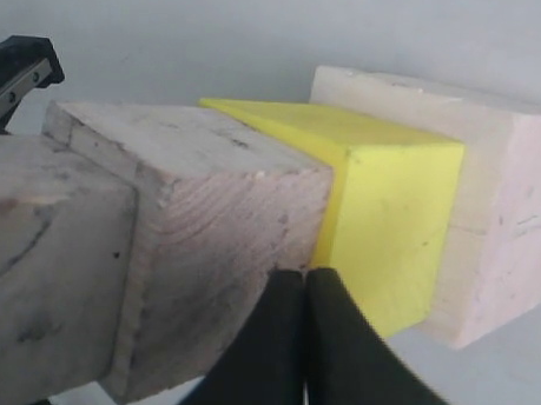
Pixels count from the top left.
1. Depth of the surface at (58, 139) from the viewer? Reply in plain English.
About 0.130 meters.
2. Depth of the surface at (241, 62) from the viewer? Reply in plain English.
About 0.363 meters.
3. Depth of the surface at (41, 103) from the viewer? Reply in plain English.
About 0.560 meters.
